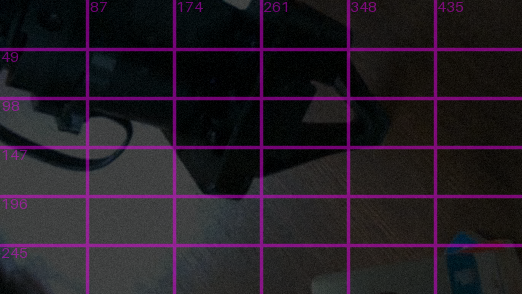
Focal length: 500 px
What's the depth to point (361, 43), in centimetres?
around 27cm
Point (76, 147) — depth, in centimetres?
around 38cm
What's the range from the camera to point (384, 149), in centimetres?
around 25cm
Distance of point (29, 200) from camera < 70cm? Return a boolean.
true
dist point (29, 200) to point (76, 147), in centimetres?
around 6cm
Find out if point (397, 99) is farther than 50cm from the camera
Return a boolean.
false
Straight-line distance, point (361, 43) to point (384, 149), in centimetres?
around 6cm
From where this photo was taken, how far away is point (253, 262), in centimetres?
around 29cm
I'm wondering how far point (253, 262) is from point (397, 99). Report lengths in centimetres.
around 12cm
